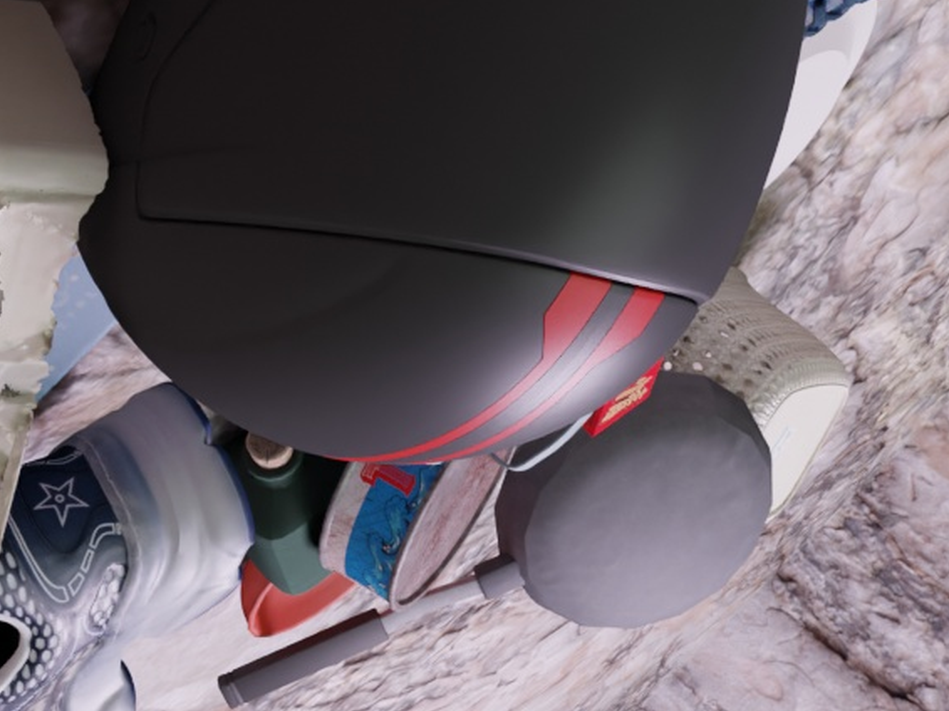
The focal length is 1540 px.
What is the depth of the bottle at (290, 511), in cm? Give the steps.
Edge pixels: (282, 446), (283, 591)
Real span ≈ 7.3 cm
Span in the image = √((283 - 282)² + (591 - 446)²) = 145 px
Depth = focal length · real span / span in the image = 1540 · 7.3 / 145 = 77.5 cm
